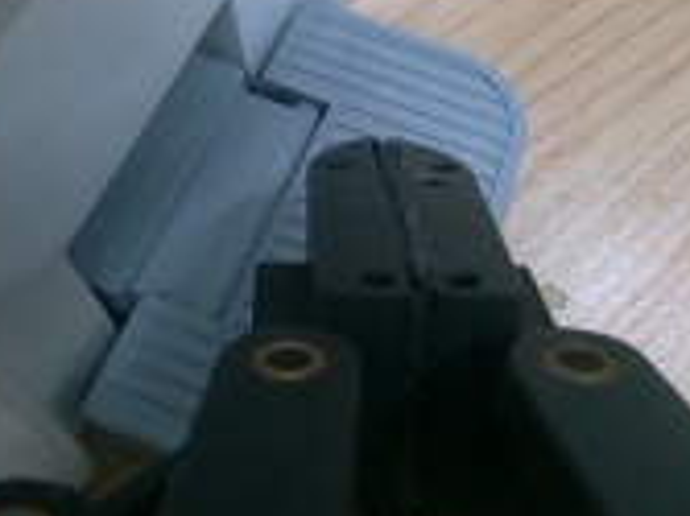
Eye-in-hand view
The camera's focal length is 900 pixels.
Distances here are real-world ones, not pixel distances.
Query: Measure how far the point at (555, 501) and the point at (26, 216) are from each other. A rough figure will do. Don't use digits.
Result: Five centimetres.
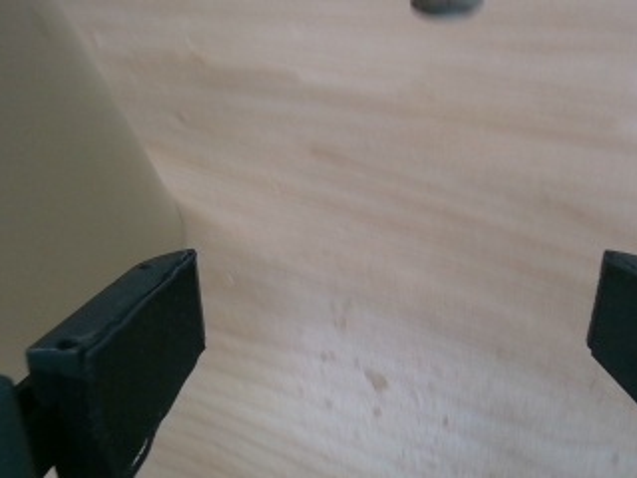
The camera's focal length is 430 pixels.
Query: Measure how far the point at (540, 106) and the point at (399, 238) are from each other. A rough figure will do. Don't use digits.
Result: Eleven centimetres.
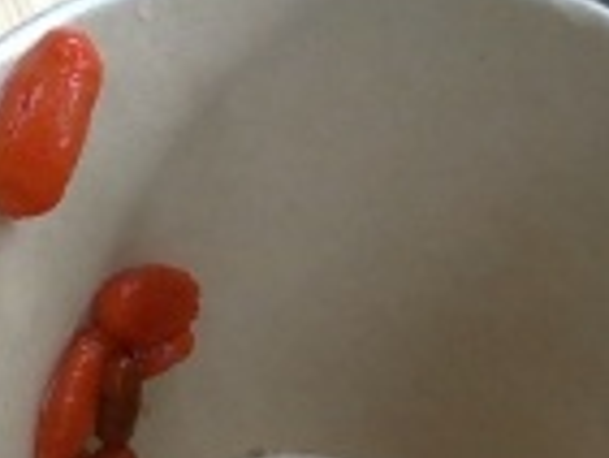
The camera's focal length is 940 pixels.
Query: Measure how far the point at (576, 425) and the point at (244, 71) are from each other. A rough figure will do. Don't use digits.
Result: Six centimetres.
